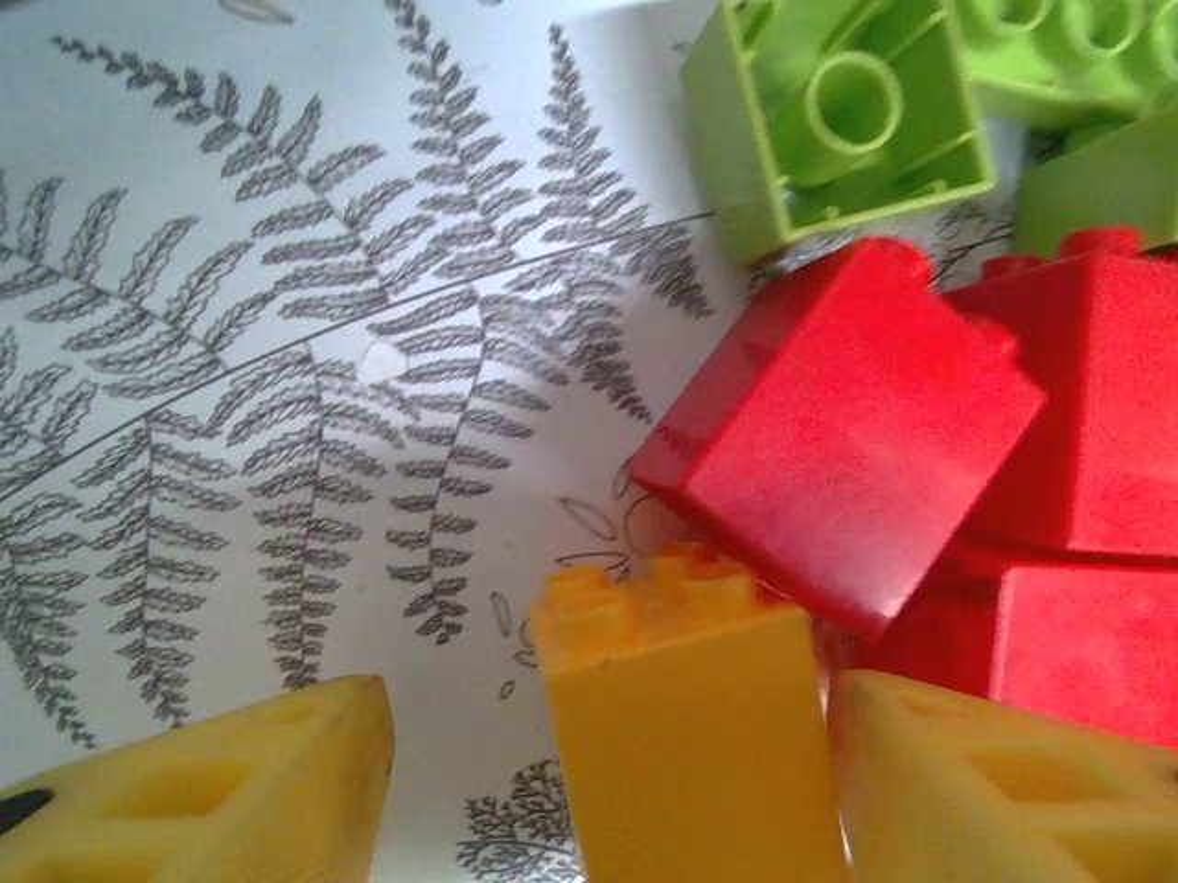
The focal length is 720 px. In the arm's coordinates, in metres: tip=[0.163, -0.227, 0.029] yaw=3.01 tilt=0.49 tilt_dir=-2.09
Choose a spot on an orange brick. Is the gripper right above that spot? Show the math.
Orange brick: at (685, 773)
Spot straight below the gripper: (609, 704)
Error right in the picture ≈ 0.005 m
Error up in the picture ≈ -0.003 m
Picture right, in the arm's axes = (cos(yaw), sin(yaw)) = (cos(3.01), sin(3.01)) = (-0.991, 0.131)
Picture up, in the arm's axes = (-sin(yaw), cos(yaw)) = (-0.131, -0.991)
Move = error right * picture right + error up * picture up = 0.005 * (-0.991, 0.131) + (-0.003) * (-0.131, -0.991) = (-0.005, 0.004) m
Goal = tip + move = (0.163, -0.227) + (-0.005, 0.004) = (0.158, -0.223) m
Distance to move = sqrt((-0.005)^2 + 0.004^2) = 0.006 m
Lined up (within 0.02 m)? 0.006 < 0.02, so yes
